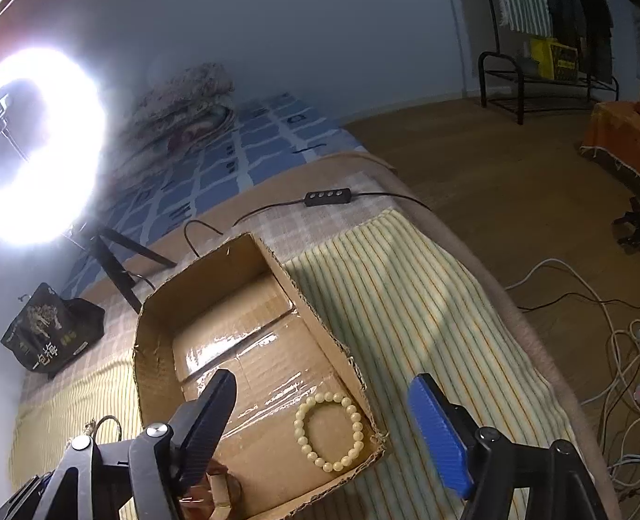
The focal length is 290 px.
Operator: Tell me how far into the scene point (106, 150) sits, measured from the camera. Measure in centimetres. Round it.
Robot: About 83 cm.
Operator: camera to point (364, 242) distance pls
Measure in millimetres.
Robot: It's about 328 mm away.
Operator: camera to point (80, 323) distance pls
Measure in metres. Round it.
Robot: 0.35 m from the camera.
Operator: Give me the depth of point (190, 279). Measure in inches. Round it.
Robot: Its depth is about 12 in.
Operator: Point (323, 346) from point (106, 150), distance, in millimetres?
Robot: Close to 1146 mm.
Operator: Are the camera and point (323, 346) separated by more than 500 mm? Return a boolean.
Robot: false
